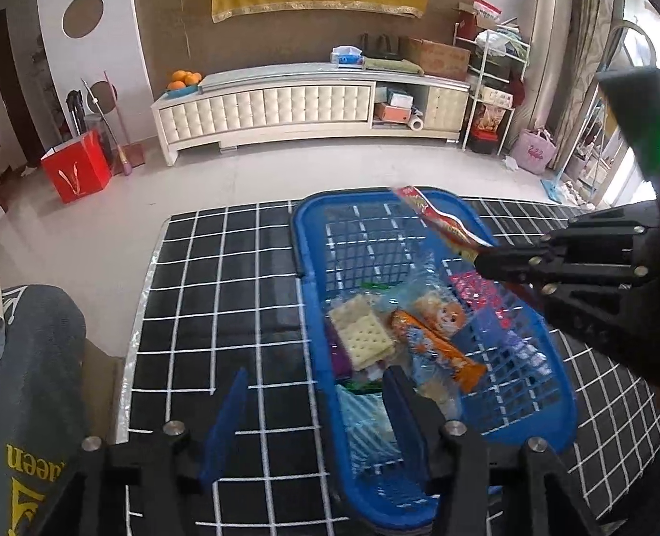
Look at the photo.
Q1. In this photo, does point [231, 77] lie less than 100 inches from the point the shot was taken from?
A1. Yes

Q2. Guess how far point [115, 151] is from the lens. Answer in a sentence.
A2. I'd say 55 inches.

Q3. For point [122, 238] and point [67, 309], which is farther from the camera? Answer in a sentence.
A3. Point [122, 238] is farther.

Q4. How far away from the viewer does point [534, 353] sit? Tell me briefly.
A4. Roughly 7 inches from the viewpoint.

